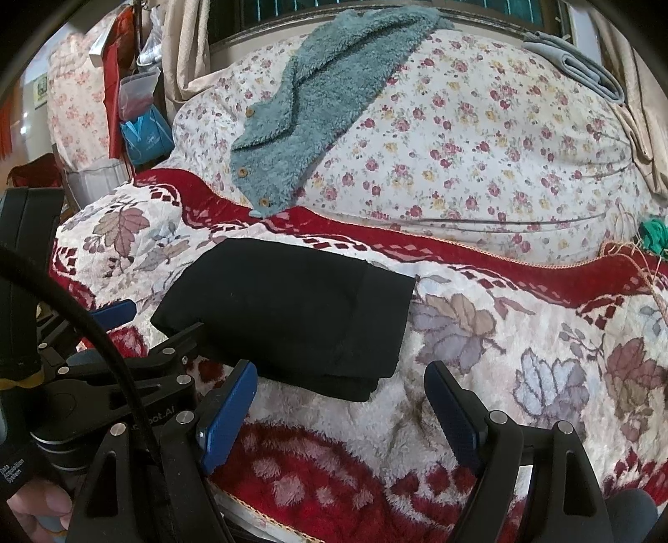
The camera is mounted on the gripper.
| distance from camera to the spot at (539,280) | 39 centimetres |
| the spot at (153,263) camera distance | 40 centimetres |
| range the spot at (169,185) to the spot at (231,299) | 55 centimetres |
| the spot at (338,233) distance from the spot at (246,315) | 30 centimetres |
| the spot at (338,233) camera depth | 48 centimetres |
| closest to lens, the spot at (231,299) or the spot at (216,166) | the spot at (231,299) |
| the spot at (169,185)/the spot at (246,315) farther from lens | the spot at (169,185) |
